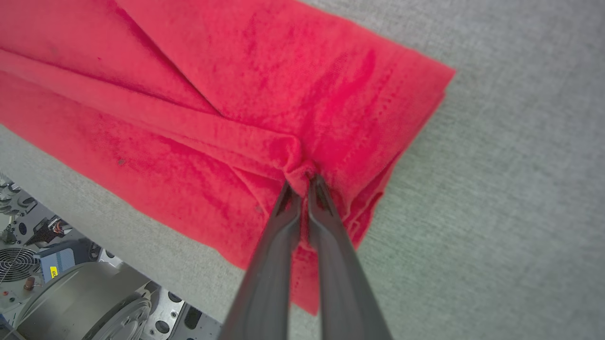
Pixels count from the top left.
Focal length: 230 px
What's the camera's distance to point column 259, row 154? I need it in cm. 10.8 cm
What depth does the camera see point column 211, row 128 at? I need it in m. 0.111 m
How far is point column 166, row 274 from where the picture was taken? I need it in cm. 14.2 cm
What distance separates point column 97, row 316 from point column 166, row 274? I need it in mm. 226 mm
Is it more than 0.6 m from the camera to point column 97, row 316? nope
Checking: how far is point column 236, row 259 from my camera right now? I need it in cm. 12.4 cm
